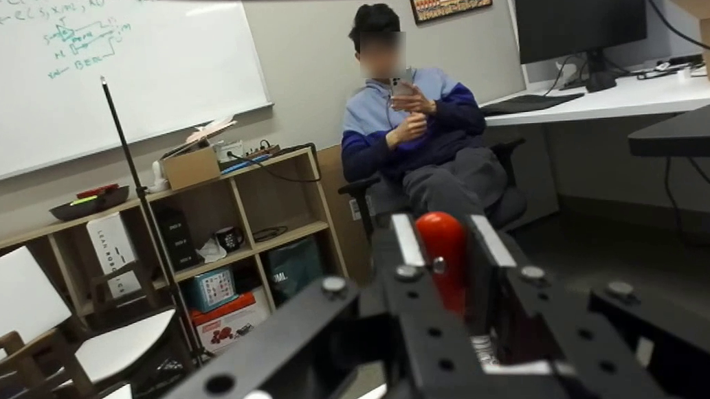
Tell me how far into the scene the surface at column 675, row 161 sits, measured from the camera.
The camera is 7.1 feet from the surface at column 675, row 161.

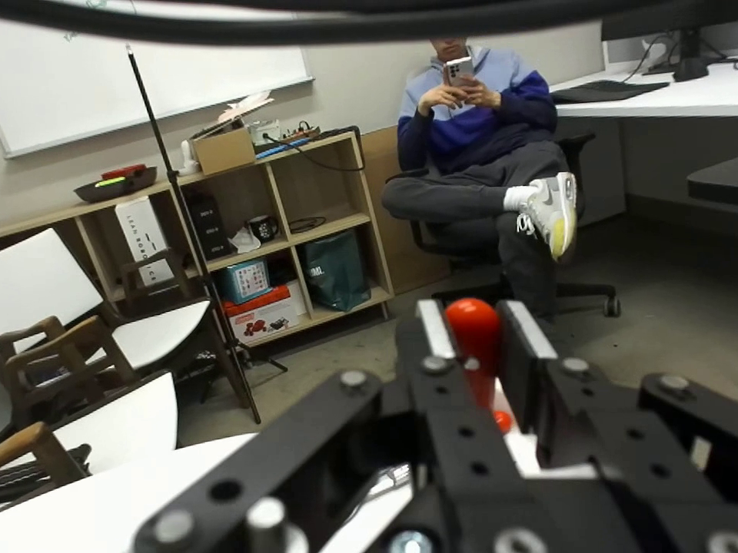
Tell me how far into the scene the surface at column 663, row 200 sits, measured from the camera.
The camera is 8.7 feet from the surface at column 663, row 200.

